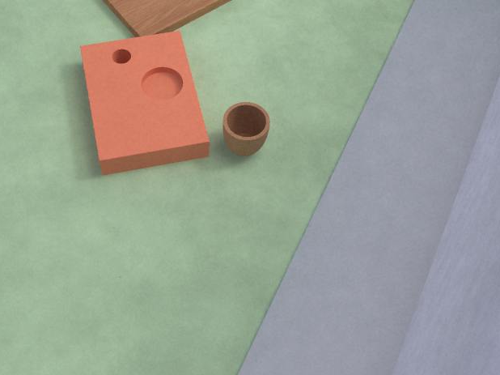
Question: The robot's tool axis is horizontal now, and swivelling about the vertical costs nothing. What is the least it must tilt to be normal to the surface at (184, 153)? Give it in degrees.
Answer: 0

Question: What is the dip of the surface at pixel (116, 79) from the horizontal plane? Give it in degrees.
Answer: 0

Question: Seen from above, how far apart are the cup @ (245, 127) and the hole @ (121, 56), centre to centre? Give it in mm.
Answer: 195

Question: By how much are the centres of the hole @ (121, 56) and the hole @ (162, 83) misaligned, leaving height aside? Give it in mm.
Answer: 70

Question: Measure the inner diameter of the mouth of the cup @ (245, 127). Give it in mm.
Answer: 47

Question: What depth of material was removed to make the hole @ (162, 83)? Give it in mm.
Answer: 10

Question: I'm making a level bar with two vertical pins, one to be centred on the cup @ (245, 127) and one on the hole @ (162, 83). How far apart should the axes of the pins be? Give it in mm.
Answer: 126

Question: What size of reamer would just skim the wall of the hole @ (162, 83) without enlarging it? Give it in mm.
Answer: 54

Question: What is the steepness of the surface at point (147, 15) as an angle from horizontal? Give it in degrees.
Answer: 0

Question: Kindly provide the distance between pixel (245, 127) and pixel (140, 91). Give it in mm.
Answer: 140

